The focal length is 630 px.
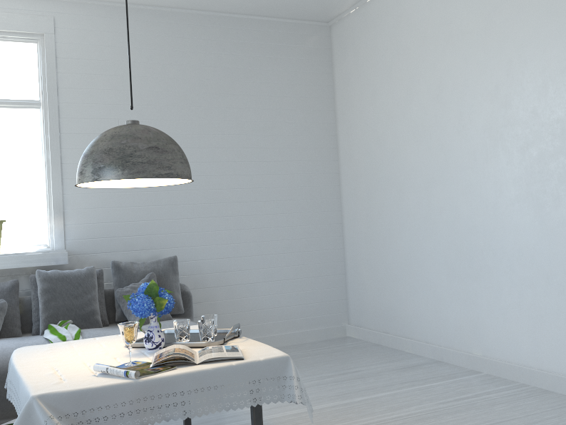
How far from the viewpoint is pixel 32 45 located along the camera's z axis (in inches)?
245

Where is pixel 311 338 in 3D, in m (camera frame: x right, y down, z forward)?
(0.32, 1.42, 7.15)

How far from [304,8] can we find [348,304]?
11.1 ft

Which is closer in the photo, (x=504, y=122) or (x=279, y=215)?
(x=504, y=122)

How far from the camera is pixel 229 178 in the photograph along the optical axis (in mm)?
6876

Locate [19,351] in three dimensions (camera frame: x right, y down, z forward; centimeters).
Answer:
(-147, 77, 360)

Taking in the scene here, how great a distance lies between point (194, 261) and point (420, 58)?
3.07m

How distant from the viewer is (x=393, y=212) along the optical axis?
21.0ft

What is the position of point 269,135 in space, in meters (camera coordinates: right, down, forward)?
(-0.15, -0.87, 7.09)

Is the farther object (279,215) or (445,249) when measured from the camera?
(279,215)

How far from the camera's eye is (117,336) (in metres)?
3.93

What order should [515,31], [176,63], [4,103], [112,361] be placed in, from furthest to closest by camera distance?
[176,63], [4,103], [515,31], [112,361]

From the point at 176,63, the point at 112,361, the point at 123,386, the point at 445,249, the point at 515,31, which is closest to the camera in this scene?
the point at 123,386

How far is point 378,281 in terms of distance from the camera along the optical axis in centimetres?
672

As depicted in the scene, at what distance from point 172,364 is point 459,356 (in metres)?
3.32

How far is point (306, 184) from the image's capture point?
724 cm

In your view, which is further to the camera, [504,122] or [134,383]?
[504,122]

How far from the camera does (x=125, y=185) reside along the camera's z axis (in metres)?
3.60

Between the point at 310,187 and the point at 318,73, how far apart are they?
4.45ft

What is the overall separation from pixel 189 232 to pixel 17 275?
1683mm

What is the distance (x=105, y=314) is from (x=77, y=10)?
300cm

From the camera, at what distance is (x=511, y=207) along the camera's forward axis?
16.0 feet

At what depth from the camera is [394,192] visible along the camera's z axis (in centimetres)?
635
